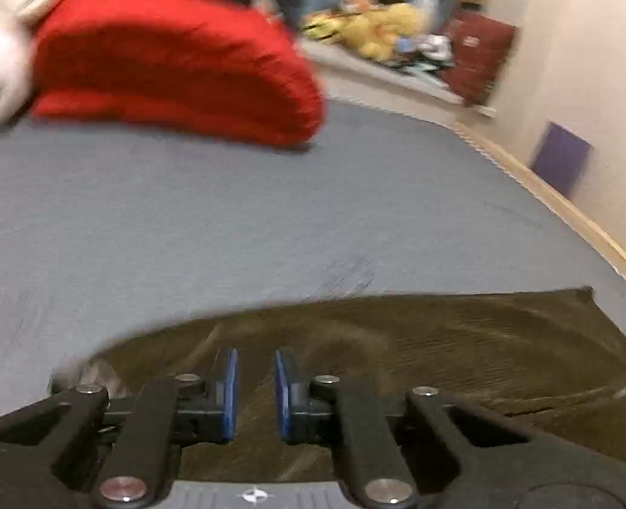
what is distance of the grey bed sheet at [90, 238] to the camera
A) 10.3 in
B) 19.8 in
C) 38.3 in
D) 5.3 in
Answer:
B) 19.8 in
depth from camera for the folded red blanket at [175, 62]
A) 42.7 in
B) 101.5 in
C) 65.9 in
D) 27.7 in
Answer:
D) 27.7 in
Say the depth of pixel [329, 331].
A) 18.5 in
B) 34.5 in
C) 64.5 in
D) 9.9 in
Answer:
A) 18.5 in
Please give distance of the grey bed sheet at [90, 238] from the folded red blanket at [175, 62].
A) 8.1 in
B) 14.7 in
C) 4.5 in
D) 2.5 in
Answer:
B) 14.7 in
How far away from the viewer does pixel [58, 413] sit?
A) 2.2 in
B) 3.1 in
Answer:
B) 3.1 in
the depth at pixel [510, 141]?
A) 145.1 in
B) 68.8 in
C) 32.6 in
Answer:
B) 68.8 in
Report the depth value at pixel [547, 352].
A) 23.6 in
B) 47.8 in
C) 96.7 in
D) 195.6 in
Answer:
A) 23.6 in
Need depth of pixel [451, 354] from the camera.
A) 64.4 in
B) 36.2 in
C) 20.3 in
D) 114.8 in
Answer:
C) 20.3 in
